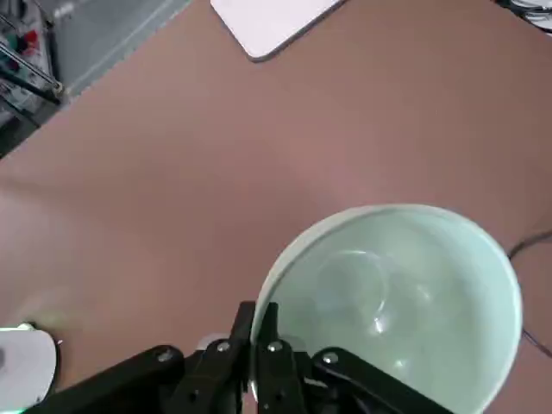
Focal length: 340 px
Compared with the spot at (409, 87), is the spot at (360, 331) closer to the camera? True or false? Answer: True
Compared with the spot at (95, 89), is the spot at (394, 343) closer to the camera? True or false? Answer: True
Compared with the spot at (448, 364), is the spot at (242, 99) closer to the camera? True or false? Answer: False
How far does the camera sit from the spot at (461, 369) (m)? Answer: 0.159 m
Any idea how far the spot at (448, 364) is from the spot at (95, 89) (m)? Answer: 0.995 m
